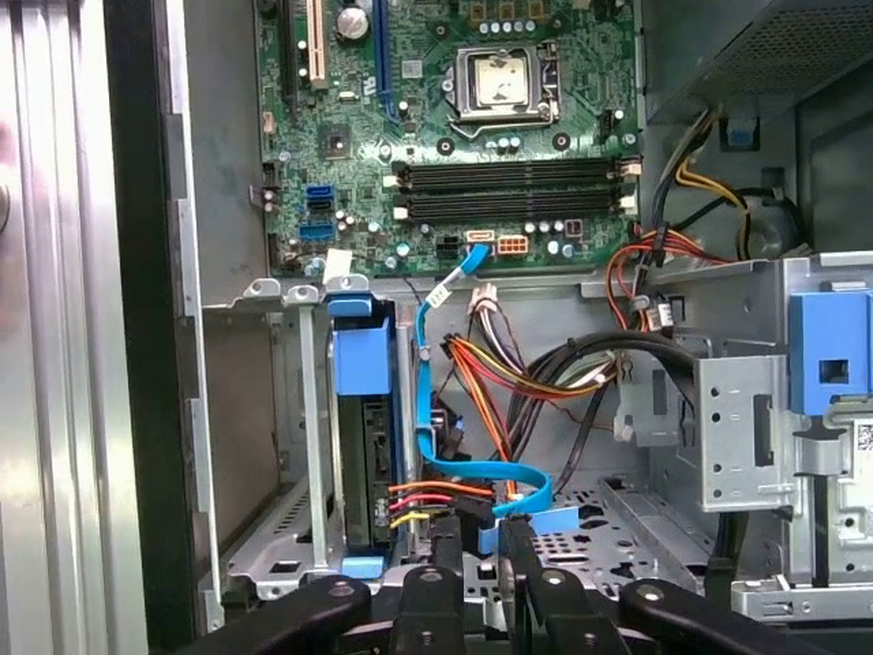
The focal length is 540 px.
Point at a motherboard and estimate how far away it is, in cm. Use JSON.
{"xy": [431, 128], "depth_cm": 35.5}
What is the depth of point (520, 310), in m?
0.368
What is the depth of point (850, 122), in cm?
30.8
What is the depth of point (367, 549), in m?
0.224
